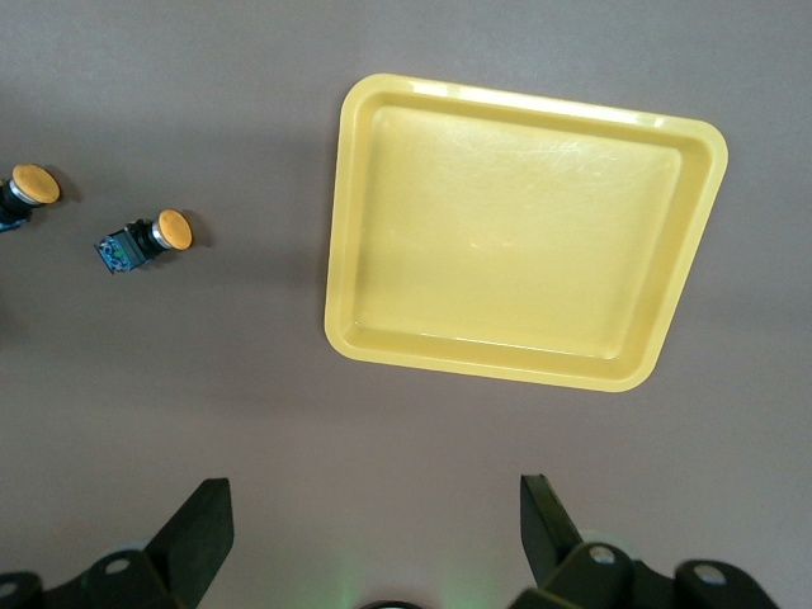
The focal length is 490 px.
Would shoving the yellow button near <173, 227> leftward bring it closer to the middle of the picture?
No

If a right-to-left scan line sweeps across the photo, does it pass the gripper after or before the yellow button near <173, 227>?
Before

